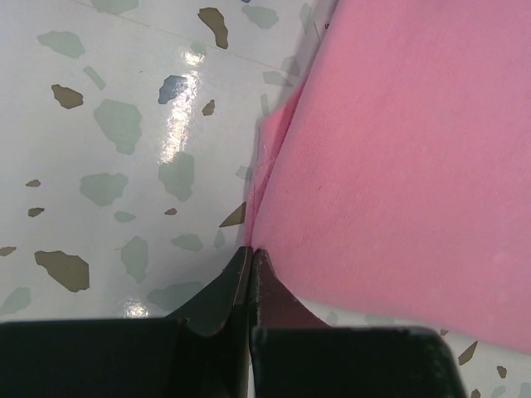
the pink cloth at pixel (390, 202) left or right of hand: right
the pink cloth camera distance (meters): 0.167
